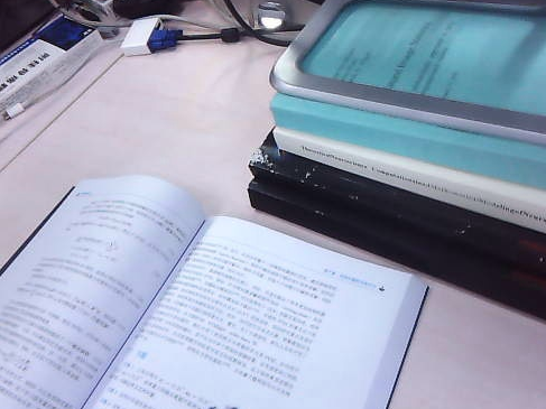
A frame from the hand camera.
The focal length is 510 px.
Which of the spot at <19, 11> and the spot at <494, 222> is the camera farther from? The spot at <19, 11>, I'd say.
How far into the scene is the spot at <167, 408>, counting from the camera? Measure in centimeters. Its depth is about 33.7 cm.
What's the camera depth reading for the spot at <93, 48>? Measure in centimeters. Somewhere near 70.7 cm.
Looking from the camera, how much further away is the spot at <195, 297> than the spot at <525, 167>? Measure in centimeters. The spot at <195, 297> is farther by 7.2 cm.
